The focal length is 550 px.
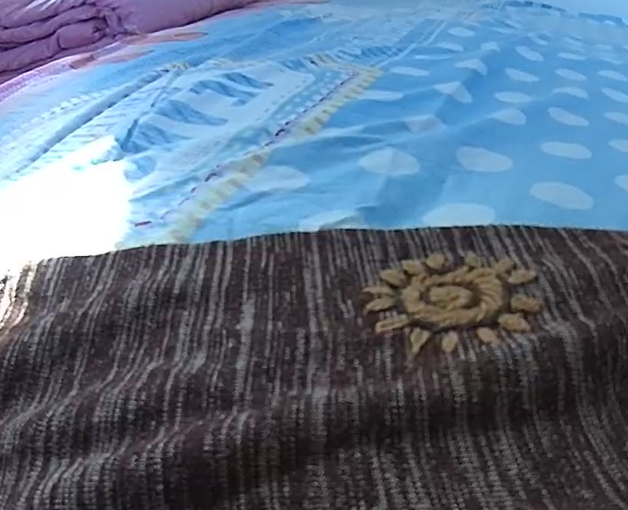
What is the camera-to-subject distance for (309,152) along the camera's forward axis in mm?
289

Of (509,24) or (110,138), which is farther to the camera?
(509,24)

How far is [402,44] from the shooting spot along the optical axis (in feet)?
1.75

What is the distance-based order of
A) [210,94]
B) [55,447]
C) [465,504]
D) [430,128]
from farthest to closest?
[210,94], [430,128], [55,447], [465,504]

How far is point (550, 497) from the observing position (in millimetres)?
104

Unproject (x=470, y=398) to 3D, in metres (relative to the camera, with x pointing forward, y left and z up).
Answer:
(0.125, -0.038, -0.035)

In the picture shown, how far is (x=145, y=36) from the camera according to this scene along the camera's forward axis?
0.78 m

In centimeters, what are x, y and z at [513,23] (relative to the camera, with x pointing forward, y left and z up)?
(71.5, -26.2, 35.5)

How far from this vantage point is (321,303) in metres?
0.17

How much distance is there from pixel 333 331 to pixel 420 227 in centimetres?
6.7

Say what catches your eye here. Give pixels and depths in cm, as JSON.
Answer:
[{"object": "blue dotted sheet", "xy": [535, 114], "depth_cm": 35.0}, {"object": "yellow sun motif", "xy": [450, 302], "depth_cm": 16.3}, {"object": "brown knitted sweater", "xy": [356, 426], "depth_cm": 12.2}, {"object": "folded purple blanket", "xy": [88, 8], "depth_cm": 79.4}]

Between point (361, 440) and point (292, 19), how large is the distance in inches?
27.78

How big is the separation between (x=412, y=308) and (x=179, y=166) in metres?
0.18

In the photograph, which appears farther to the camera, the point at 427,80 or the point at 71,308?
the point at 427,80

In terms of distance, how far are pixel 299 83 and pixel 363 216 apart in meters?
0.21

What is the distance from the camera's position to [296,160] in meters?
0.28

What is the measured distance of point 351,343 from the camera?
0.499ft

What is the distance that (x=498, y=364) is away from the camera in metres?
0.13
